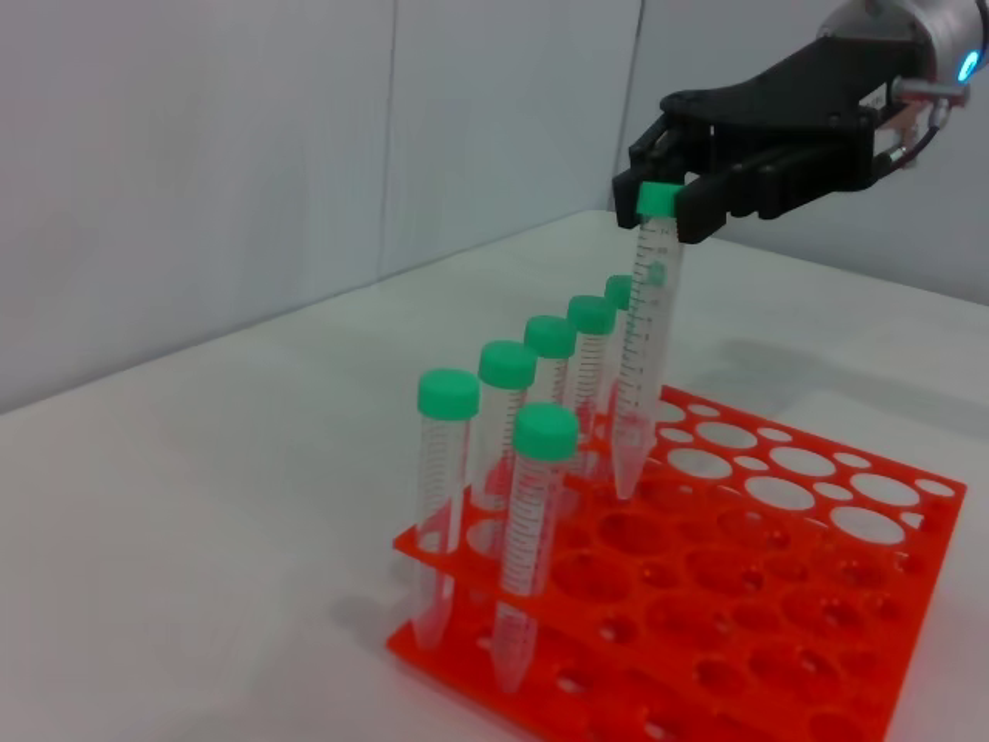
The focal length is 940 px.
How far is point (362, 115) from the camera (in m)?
0.668
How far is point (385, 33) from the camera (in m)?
0.661
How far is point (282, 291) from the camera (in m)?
0.657
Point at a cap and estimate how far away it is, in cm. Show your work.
Pixel: (448, 390)
Edge pixels: (419, 392), (479, 398)
Apparent size = √((479 - 419)² + (398 - 392)²) = 60 px
Actual size ≈ 2.0 cm
Distance = focal length · actual size / apparent size = 940 · 2.0 / 60 = 31.3 cm
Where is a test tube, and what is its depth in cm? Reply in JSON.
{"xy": [547, 425], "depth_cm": 29.7}
